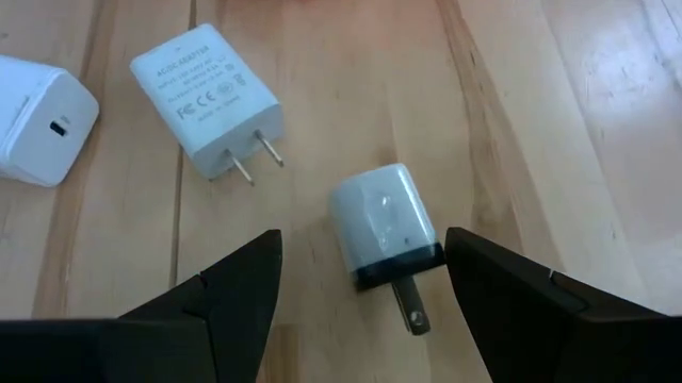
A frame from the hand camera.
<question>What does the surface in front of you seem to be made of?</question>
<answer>The surface seems to be made of wood.</answer>
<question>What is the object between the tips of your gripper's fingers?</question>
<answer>A small plug-in charger</answer>
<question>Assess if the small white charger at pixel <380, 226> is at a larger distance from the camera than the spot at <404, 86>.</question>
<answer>No</answer>
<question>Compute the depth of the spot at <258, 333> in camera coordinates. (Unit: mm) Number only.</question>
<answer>84</answer>
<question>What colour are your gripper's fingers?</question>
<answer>My gripper's fingers are black.</answer>
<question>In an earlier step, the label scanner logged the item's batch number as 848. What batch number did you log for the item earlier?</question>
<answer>The batch number logged earlier was 848.</answer>
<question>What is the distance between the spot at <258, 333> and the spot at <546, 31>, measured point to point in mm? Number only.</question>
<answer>190</answer>
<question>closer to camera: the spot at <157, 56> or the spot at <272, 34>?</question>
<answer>spot at <157, 56></answer>
